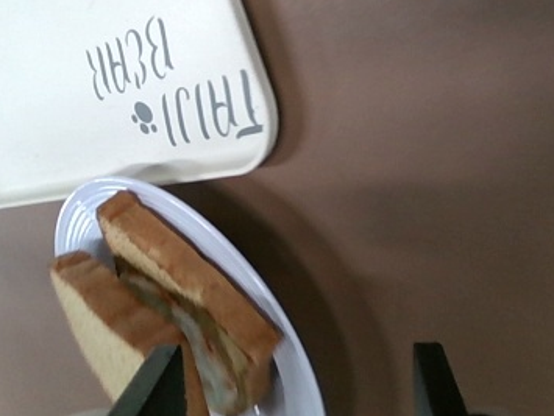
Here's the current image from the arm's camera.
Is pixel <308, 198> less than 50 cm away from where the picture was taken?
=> Yes.
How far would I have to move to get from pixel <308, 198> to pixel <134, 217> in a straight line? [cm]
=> 9.0 cm.
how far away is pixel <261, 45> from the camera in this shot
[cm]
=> 27.0 cm.
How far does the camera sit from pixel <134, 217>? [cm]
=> 31.6 cm.
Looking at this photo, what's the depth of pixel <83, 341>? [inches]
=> 13.4 in.
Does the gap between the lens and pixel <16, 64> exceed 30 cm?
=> Yes.
